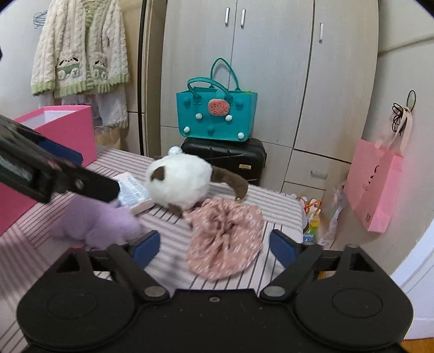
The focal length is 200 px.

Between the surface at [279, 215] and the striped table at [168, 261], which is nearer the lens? The striped table at [168, 261].
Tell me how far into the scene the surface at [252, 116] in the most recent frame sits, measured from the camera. Approx. 80.5 cm.
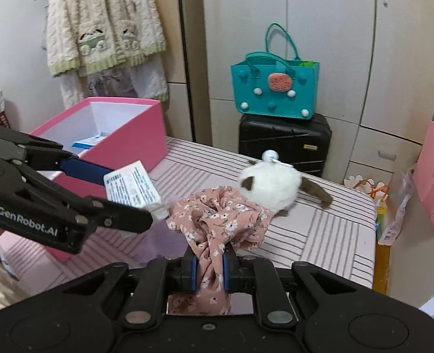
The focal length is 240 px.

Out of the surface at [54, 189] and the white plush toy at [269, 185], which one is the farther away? The white plush toy at [269, 185].
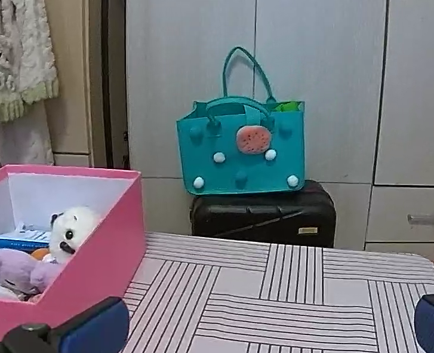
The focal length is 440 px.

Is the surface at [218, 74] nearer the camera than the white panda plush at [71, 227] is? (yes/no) No.
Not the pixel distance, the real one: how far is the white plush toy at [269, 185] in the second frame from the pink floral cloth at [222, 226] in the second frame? Approx. 17.4 cm.
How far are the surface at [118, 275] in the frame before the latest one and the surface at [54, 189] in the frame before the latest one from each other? Approx. 7.2 cm.
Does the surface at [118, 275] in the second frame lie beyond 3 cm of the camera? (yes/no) Yes.
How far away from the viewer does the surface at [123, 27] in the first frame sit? Approx. 78.6 cm.
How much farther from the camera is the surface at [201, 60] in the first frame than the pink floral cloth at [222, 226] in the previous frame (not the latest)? 68.6 cm.
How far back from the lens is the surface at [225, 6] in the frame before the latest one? Approx. 82.4 cm.
